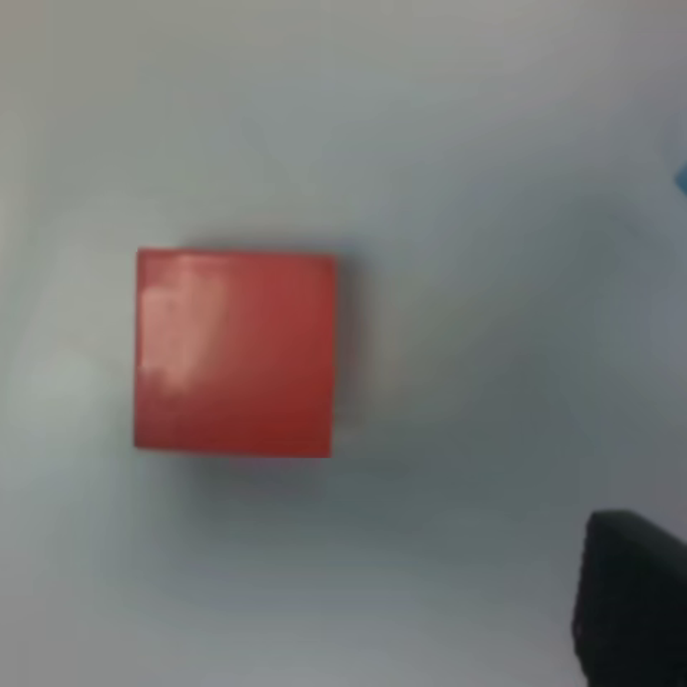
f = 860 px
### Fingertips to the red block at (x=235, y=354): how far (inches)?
2.4 in.

